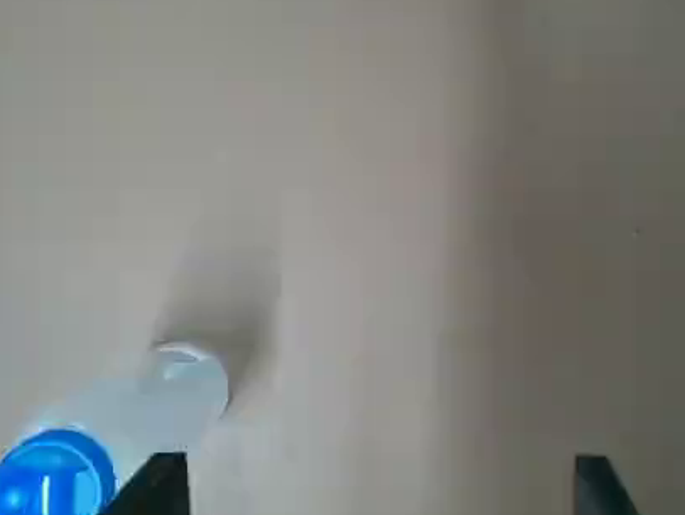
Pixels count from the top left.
Give the depth of the surface at (x=663, y=294) relative to the camera. Report lengths in centimetres. A rough figure will do. Answer: Measured from the camera, the surface at (x=663, y=294) is 59 cm away.
depth from camera for the surface at (x=434, y=471)
Report lengths in centimetres. A rough figure will do. Answer: The range from the camera to the surface at (x=434, y=471) is 61 cm.
The surface at (x=231, y=186) — depth? Report lengths in centimetres. A rough figure will do. Answer: The surface at (x=231, y=186) sits 61 cm from the camera.
am i right that the surface at (x=149, y=488) is further from camera than the surface at (x=680, y=460) Answer: No.
How far back from the lens is the surface at (x=169, y=287)? Report lengths in centimetres. A rough figure will do. Answer: The depth of the surface at (x=169, y=287) is 62 cm.
Work out how far the surface at (x=478, y=394) is from the camera's viewpoint. Report lengths in centimetres. A rough figure will do. Answer: The distance between the lens and the surface at (x=478, y=394) is 61 cm.
